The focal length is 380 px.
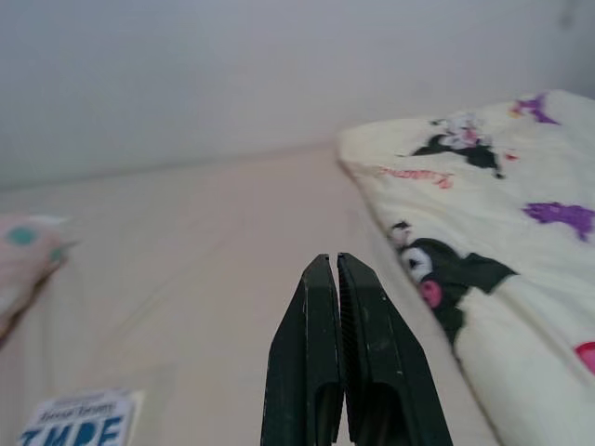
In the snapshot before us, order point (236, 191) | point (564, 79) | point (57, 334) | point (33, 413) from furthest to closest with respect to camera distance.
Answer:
point (564, 79) → point (236, 191) → point (57, 334) → point (33, 413)

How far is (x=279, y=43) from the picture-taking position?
84.7 cm

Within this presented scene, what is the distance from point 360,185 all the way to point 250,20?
0.434 meters

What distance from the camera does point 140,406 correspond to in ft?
1.462

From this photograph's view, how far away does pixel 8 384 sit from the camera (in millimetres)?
491

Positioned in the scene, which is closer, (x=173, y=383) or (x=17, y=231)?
(x=173, y=383)

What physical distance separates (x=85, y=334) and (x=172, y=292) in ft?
0.442

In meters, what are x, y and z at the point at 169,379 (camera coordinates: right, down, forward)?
(-0.166, 0.205, 0.477)

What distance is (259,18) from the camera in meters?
0.817

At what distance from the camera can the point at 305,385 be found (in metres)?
0.067

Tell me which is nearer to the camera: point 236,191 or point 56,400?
point 56,400

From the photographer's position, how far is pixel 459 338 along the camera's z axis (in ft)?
1.529

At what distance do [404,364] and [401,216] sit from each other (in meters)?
0.592

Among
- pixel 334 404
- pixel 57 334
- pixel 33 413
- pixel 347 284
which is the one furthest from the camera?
pixel 57 334

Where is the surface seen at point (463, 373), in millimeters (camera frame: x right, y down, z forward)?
(197, 185, 446)

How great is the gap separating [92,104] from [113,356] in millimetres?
615

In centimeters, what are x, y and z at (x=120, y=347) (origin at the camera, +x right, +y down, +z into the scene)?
(-25.2, 18.0, 52.5)

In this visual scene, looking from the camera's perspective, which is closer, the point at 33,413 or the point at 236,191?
the point at 33,413

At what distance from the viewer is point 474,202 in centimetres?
65.3

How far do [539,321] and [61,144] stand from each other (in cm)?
102.0

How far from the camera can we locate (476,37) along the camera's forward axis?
0.894 m

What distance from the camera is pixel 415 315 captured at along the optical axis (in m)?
0.522

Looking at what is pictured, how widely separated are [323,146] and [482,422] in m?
0.719
